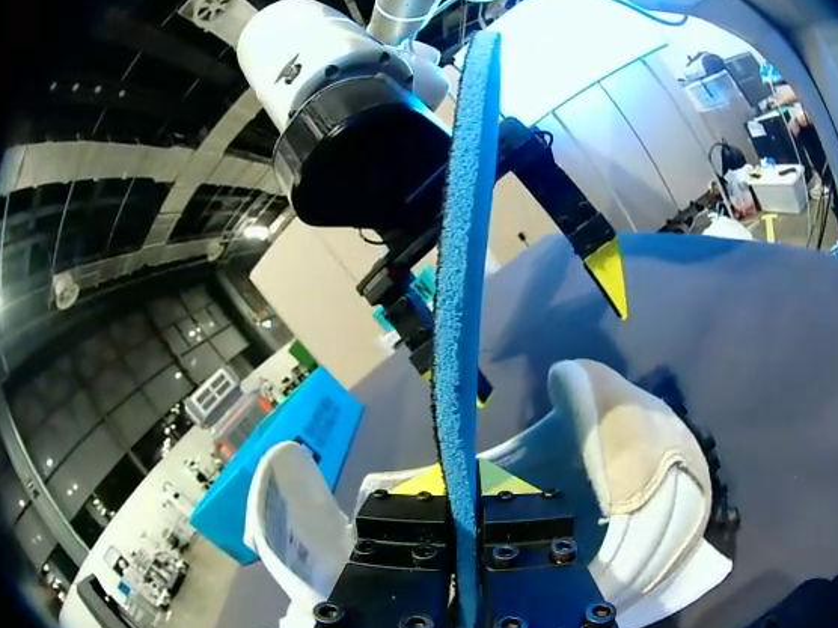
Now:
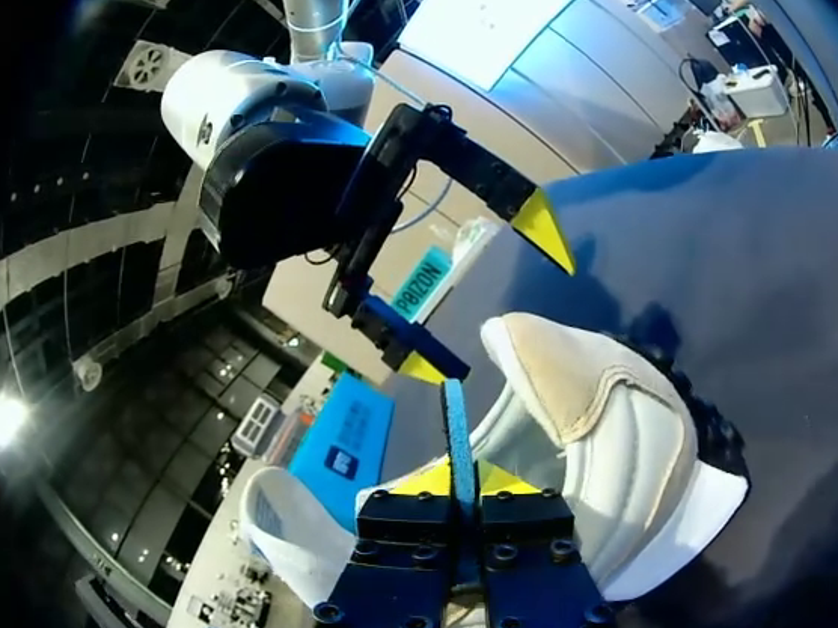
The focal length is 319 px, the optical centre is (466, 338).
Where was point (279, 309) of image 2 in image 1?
[263, 287]
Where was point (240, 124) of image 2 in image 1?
[334, 76]
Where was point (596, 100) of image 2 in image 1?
[623, 163]
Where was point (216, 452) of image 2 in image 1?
[165, 410]
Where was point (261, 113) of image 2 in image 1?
[361, 74]
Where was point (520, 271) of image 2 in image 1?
[525, 310]
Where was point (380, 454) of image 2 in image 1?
[343, 455]
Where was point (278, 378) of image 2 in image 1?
[242, 355]
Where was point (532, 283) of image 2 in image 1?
[537, 324]
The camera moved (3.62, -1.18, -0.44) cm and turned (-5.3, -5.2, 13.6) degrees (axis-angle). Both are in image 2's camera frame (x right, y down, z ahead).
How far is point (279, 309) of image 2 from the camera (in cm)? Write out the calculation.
Same point in image 1: (263, 287)
Lens distortion: too large to triangulate
Depth by eye ≈ 244.4 cm
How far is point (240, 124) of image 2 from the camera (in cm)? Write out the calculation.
Same point in image 1: (334, 76)
Lens distortion: too large to triangulate
Depth by eye ≈ 11.9 cm
